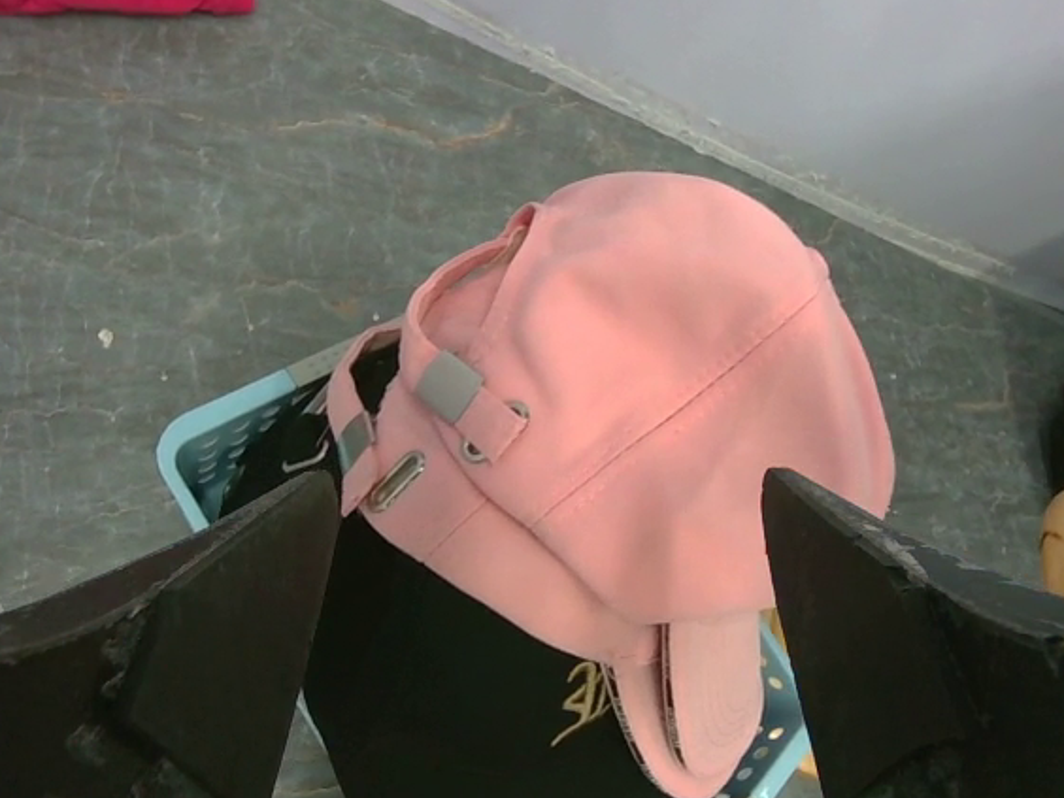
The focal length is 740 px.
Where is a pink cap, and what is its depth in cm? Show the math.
Pixel: (644, 349)
Edge pixels: (497, 611), (812, 251)
Apparent size = √((812 - 497)² + (611 - 251)²) = 478 px
Real size ≈ 15.1 cm
Distance = focal length × real size / apparent size = 740 × 15.1 / 478 = 23.4 cm
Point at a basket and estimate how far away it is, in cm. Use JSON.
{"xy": [202, 444], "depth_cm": 30.8}
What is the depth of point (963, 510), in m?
0.63
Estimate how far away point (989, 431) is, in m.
0.69
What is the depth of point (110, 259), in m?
0.39
